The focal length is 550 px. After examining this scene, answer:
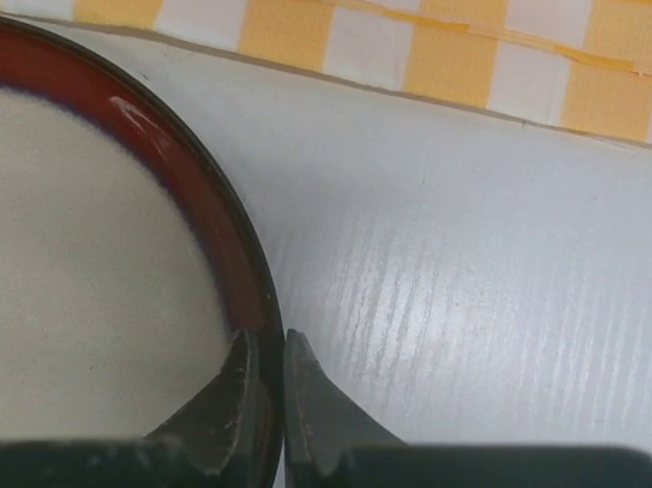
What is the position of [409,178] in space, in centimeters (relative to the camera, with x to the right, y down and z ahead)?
(2.5, -2.0, 17.1)

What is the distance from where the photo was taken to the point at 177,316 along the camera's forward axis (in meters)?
0.162

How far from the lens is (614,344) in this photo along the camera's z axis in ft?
0.573

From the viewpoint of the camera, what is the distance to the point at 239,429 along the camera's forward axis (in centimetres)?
8.1

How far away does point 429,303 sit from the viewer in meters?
0.170

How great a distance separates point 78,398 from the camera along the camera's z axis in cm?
15.8

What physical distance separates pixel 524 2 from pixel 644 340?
0.108m

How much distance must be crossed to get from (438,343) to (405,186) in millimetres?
48

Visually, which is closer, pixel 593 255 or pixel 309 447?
pixel 309 447

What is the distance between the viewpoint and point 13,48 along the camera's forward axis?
158mm

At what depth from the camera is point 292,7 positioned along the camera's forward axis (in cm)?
16.8

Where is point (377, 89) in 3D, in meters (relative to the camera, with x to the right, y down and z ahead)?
(0.015, -0.046, 0.171)

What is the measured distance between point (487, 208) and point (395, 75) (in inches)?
1.90

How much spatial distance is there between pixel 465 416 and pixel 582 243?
0.208 feet

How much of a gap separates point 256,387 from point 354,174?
8.5cm

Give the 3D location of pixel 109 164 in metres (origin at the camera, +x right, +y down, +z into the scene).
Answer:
(-0.065, -0.024, 0.163)

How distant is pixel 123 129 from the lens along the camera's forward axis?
16.2cm

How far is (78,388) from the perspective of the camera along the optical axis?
158 mm

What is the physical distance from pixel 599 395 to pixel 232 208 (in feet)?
0.410

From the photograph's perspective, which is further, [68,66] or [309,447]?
[68,66]
